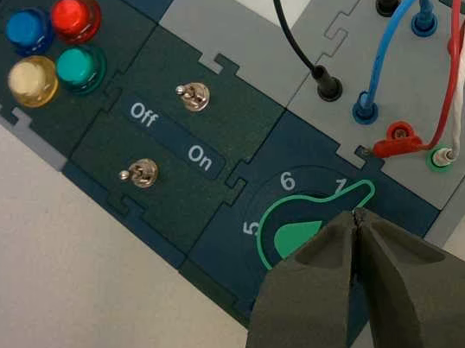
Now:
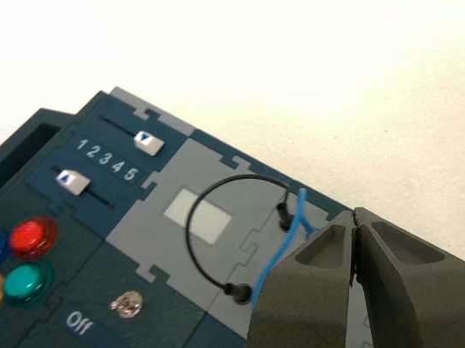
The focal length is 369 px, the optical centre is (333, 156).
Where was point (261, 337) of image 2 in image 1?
on the gripper
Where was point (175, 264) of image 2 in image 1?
[243, 54]
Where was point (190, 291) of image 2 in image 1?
[265, 84]
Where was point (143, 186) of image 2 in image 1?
out of view
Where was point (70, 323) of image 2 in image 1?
[134, 114]
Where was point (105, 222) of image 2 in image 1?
[155, 3]
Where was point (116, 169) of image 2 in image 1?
out of view
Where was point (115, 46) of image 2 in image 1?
out of view
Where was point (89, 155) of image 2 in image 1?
out of view
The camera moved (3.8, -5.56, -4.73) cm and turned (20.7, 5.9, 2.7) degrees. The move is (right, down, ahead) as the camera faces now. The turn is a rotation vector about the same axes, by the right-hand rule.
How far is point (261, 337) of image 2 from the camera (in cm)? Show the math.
Same point in image 1: it moves with the camera, so can't triangulate
Depth ~ 7.0 cm
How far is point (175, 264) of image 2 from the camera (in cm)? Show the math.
Same point in image 1: (243, 54)
Lens distortion: small
Without the rotation = (243, 54) rotated by (-20.7, -5.9, -2.7) degrees = (203, 194)
Disparity in y = 194 - 264 = -70 px
Pixels from centre = 194 - 156 = 38 px
Depth = (focal length * move down - pixels from centre * move ahead) / disparity = (369 * (-5.56) - 38 * (-4.73)) / (-70) = (-2051.64 - (-179.74)) / (-70) = -1871.9 / (-70) = 26.7 cm
